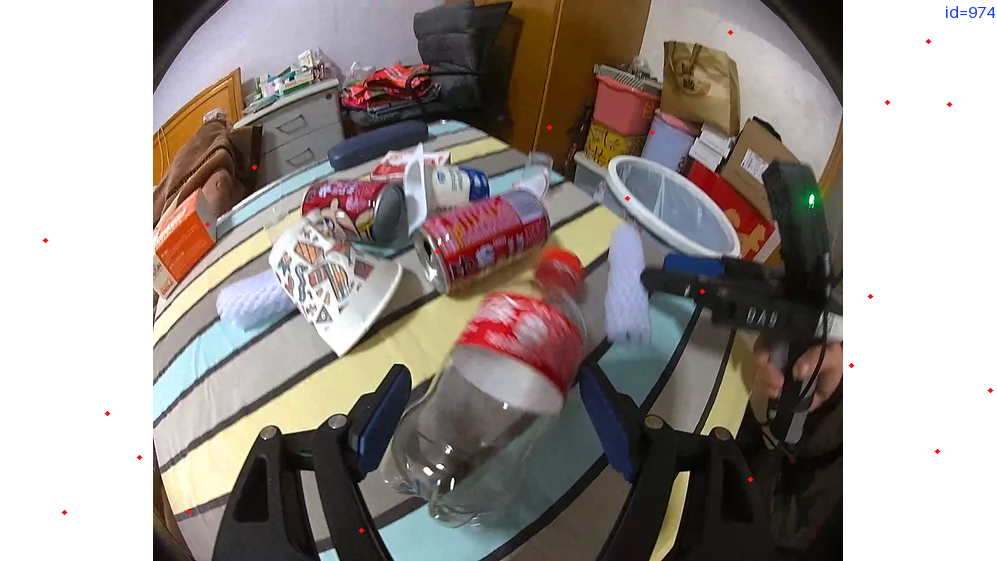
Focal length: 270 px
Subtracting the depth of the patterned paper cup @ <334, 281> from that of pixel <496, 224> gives 0.031 metres.
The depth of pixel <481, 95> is 0.707 metres.
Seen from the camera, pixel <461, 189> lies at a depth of 0.191 metres.
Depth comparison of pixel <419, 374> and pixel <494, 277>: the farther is pixel <494, 277>.
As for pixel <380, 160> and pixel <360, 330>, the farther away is pixel <380, 160>.
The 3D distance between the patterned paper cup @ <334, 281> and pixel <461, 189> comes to 0.115 metres.
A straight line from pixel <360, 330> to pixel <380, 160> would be 0.261 metres long.
